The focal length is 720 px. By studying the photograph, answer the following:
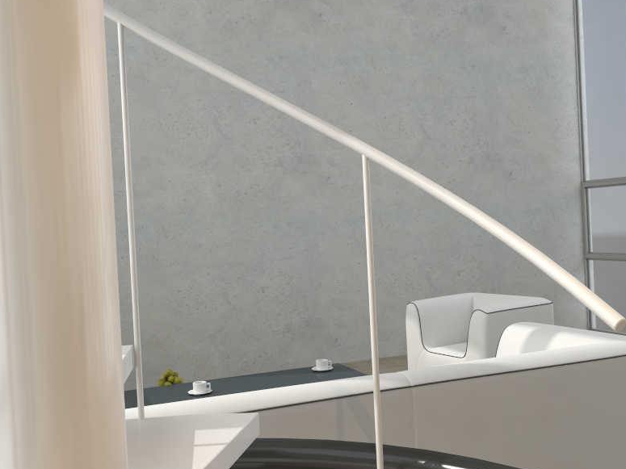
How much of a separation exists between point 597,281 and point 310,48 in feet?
12.9

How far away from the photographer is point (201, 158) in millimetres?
6177

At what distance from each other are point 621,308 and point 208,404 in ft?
19.7

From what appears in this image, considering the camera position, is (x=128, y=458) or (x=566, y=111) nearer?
(x=128, y=458)

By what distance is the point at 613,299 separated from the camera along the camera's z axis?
7.41 meters

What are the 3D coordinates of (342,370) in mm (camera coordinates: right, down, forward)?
(180, 842, 4417)

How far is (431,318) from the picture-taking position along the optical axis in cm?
518

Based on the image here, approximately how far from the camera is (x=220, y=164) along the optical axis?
6.23 metres

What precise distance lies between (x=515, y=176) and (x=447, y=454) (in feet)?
19.6

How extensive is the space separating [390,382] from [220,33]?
4.38 m

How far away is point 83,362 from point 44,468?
5.2 inches

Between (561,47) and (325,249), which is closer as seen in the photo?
(325,249)

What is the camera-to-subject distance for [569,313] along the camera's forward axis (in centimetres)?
765

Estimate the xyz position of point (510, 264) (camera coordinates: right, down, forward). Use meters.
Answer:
(2.04, 0.31, 7.36)

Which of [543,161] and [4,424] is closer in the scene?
[4,424]

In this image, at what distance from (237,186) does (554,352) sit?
380cm

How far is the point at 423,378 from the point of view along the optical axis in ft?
8.94

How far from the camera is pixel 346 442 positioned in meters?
1.96

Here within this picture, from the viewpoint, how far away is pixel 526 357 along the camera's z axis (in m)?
2.94

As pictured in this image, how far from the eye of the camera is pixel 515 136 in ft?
24.3

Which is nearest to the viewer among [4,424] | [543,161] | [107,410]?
[4,424]

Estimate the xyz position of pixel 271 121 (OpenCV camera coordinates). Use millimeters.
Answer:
(-368, -1012, 6414)

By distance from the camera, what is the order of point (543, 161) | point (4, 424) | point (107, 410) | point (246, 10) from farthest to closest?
point (543, 161)
point (246, 10)
point (107, 410)
point (4, 424)
